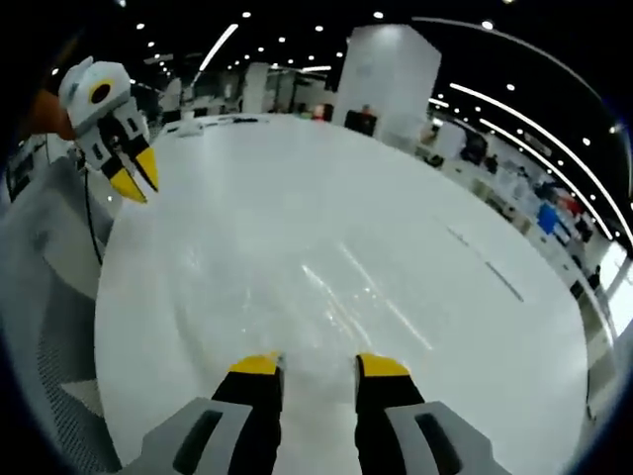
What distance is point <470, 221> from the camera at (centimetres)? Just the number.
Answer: 47.2
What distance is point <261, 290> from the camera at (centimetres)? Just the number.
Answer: 19.2
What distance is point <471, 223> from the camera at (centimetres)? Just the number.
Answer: 46.6
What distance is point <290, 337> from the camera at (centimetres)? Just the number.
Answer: 16.2
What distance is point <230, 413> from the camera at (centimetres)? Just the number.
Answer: 5.1
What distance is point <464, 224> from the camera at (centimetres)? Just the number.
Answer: 44.2
